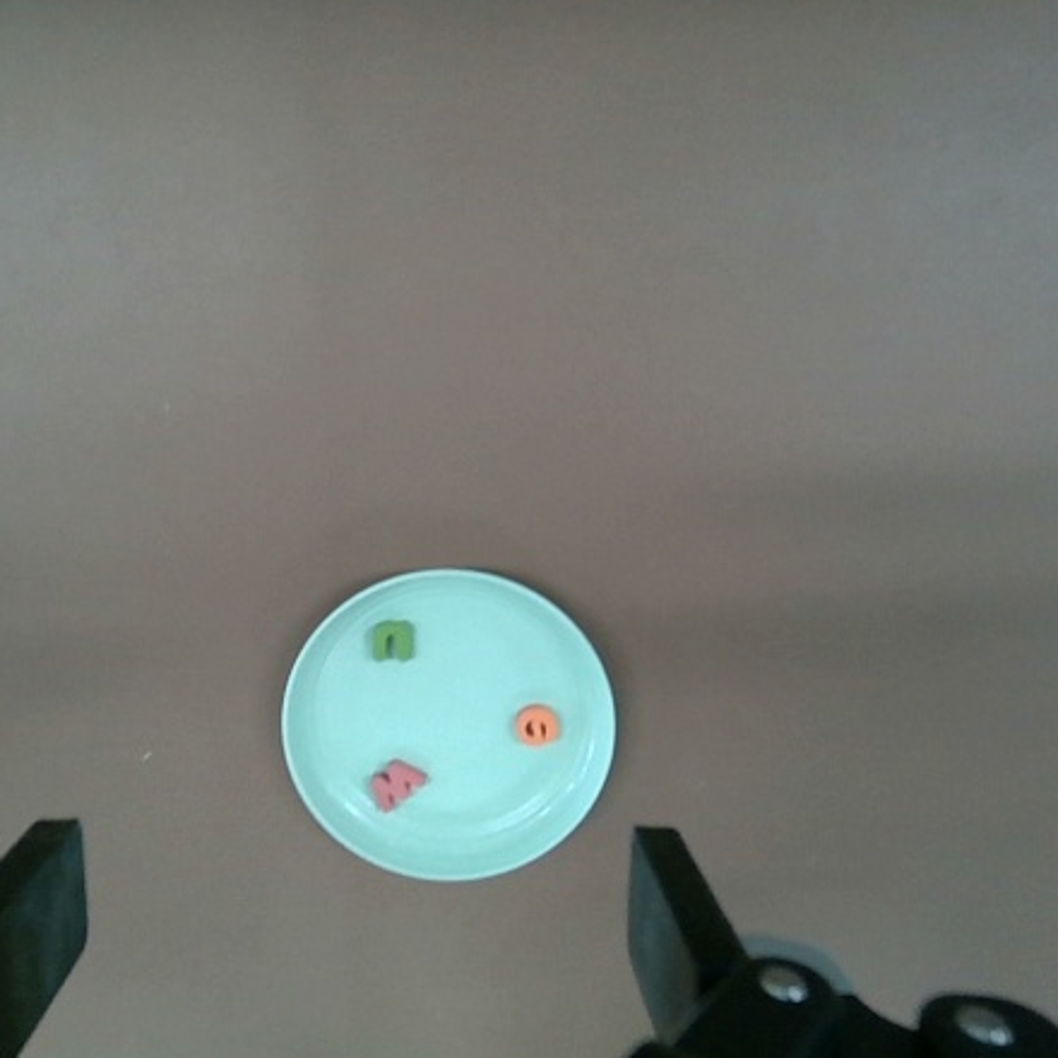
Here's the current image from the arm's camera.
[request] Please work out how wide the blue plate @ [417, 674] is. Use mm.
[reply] 199 mm
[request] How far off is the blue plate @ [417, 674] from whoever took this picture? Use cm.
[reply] 57.1 cm
